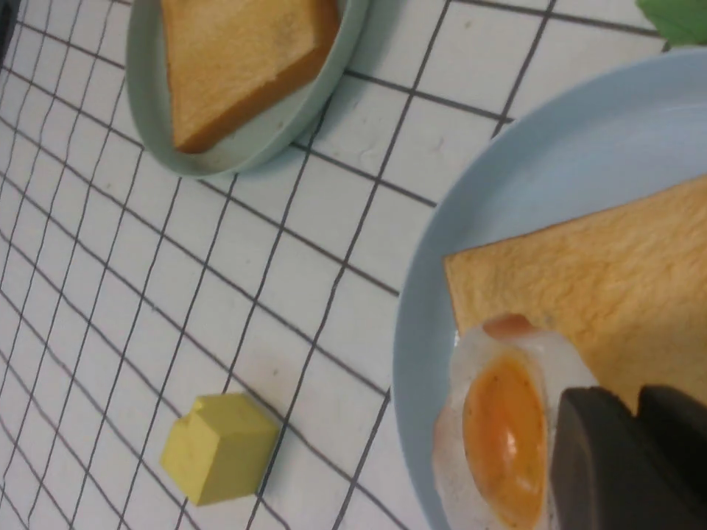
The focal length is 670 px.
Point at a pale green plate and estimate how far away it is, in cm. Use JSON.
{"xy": [245, 149], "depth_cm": 37.1}
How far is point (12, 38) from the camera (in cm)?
65.3
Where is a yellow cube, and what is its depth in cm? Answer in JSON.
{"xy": [219, 444], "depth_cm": 30.5}
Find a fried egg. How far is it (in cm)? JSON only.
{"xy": [517, 363], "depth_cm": 15.2}
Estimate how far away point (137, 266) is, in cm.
45.2
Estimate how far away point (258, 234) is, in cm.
36.8
